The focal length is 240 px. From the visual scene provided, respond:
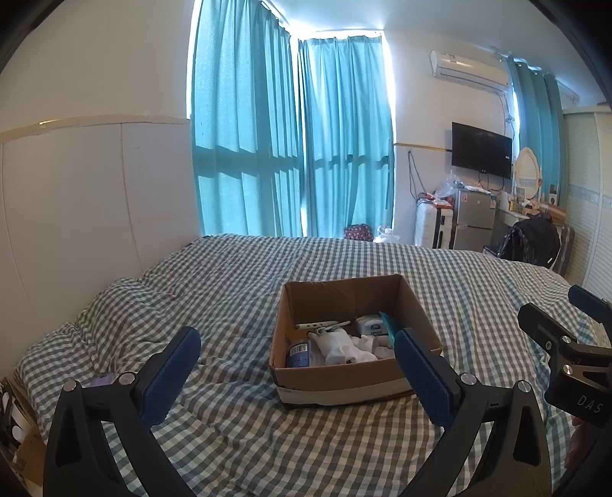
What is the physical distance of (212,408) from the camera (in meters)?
0.276

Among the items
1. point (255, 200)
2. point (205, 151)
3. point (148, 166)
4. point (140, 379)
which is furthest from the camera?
point (255, 200)

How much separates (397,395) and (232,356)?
11.17 inches

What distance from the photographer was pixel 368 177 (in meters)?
2.232

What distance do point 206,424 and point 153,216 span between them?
0.663m

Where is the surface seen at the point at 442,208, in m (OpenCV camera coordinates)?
(1.179, -0.431, 1.612)

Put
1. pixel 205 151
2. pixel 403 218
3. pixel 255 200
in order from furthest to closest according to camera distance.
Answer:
1. pixel 403 218
2. pixel 255 200
3. pixel 205 151

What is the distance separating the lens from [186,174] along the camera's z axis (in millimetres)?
795

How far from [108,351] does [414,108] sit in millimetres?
2622

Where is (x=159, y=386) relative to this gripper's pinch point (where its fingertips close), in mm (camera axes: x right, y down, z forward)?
(-49, 10, -65)

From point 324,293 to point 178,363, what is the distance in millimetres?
351

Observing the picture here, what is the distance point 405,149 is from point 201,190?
1.893m

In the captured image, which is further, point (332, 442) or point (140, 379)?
point (332, 442)

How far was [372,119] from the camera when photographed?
6.448 feet

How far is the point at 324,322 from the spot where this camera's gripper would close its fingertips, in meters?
0.325

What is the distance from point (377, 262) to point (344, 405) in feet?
1.398

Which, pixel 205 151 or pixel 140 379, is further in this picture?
pixel 205 151

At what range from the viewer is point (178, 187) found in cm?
76.9

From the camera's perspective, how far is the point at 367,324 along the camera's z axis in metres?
0.375

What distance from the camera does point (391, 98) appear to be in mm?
1761

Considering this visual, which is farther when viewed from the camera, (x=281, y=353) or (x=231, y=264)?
(x=231, y=264)

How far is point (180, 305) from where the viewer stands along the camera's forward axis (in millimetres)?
517

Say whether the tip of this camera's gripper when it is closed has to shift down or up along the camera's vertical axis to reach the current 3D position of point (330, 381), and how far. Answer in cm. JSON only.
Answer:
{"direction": "down", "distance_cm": 10.9}

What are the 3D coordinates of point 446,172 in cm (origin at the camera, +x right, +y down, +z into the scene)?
(144.9, -86.1, 181.9)

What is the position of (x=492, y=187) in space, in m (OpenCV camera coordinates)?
(1.969, -0.750, 1.661)

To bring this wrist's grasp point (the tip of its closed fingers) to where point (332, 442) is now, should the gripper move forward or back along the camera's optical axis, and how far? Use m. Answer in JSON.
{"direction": "forward", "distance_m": 0.099}

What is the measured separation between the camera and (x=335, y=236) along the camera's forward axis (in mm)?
2546
